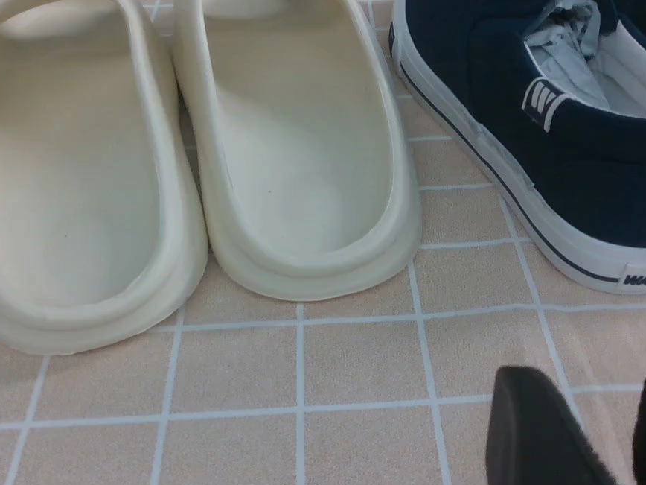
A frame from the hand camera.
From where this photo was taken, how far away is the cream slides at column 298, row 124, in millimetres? Maybe 390 millimetres.
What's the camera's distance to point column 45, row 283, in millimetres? I'd estimate 317 millimetres.
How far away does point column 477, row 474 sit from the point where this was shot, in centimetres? I'd say 26.6 centimetres.
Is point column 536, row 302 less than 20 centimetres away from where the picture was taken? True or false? False
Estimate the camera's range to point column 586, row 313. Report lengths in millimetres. Looks like 321 millimetres.
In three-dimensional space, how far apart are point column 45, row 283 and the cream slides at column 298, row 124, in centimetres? That's roughly 16.2 centimetres.
